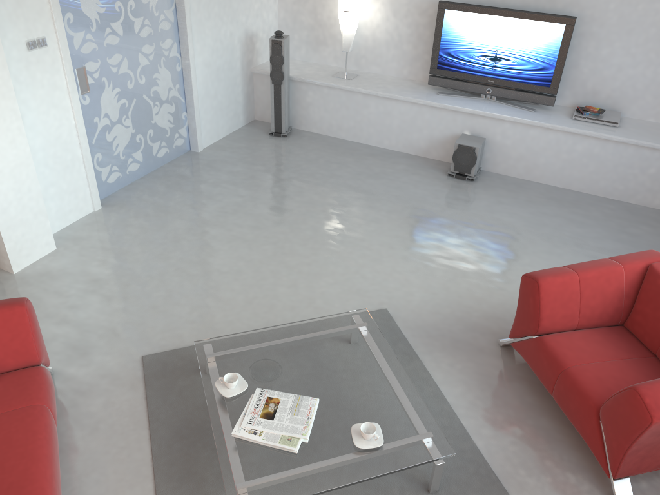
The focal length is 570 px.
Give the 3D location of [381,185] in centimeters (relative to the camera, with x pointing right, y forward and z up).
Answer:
(53, 579, 62)

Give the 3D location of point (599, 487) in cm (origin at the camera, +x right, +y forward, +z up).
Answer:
(140, 298, -125)

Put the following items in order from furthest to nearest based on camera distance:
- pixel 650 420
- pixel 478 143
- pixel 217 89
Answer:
pixel 217 89, pixel 478 143, pixel 650 420

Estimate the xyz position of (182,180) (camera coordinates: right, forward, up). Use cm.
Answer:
(-148, 574, 68)

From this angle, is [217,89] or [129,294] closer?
[129,294]

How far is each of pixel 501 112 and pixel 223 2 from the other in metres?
3.12

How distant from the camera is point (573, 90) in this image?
5.98 m

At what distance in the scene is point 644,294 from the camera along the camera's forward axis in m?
3.40

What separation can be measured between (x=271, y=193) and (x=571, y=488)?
3648 mm

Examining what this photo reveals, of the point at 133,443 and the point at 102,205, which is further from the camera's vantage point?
the point at 102,205

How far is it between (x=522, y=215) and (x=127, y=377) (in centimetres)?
375

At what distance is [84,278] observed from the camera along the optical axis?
4.31m

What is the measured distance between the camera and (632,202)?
567 centimetres

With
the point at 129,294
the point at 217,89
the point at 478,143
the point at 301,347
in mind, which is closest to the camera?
the point at 301,347

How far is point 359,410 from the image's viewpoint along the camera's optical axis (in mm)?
2974

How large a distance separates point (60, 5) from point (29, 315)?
2.67 meters

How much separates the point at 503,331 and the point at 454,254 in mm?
974

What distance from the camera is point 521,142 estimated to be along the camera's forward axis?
5871 millimetres

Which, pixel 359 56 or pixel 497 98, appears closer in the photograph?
pixel 497 98

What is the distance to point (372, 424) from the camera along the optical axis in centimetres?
282

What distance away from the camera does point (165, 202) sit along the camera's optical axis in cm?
533

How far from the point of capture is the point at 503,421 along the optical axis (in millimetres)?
3319

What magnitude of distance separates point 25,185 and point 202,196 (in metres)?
1.62
